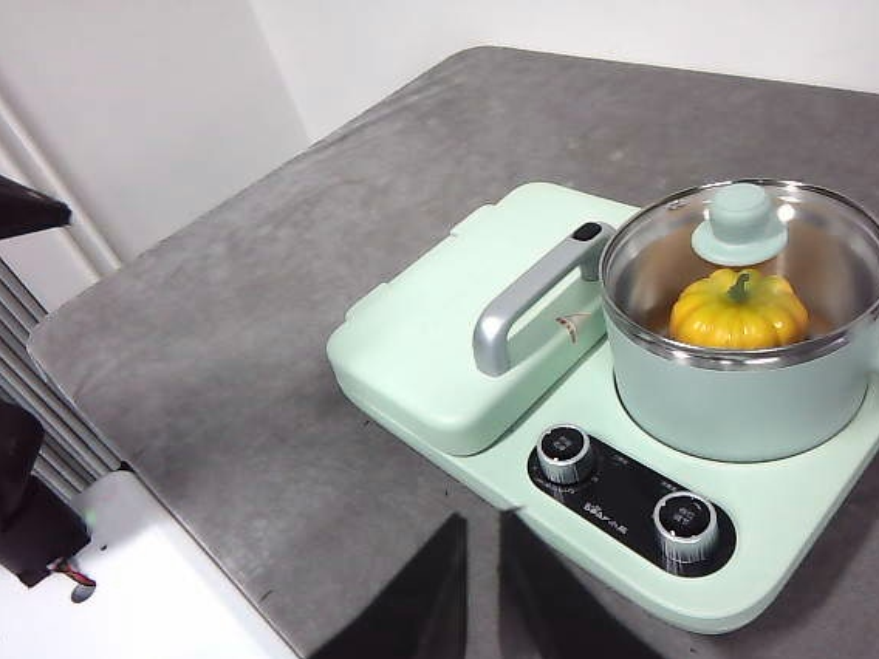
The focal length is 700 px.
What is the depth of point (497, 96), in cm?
95.2
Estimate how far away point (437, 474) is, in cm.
52.7
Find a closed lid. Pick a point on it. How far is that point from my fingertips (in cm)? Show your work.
Where the fingertips would meet: at (485, 536), depth ~ 12.3 cm
Closed lid: at (745, 232), depth ~ 36.9 cm
Forward = object depth - fingertip depth = 36.9 - 12.3 = 24.6 cm
Right of the fingertips ~ 13.9 cm
Down from the fingertips ~ -10.2 cm
Total distance = sqrt(forward**2 + right**2 + down**2) = sqrt(24.6**2 + 13.9**2 + (-10.2)**2) = 30.0 cm
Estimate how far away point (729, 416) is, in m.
0.386
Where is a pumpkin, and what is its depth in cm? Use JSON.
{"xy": [738, 310], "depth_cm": 42.7}
